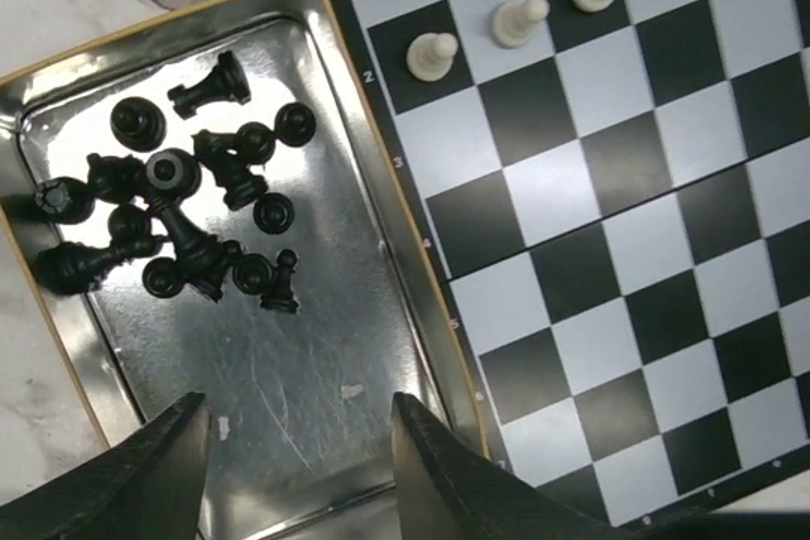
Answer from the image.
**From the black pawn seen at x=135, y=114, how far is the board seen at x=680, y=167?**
20.5cm

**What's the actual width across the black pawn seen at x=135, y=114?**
1.8cm

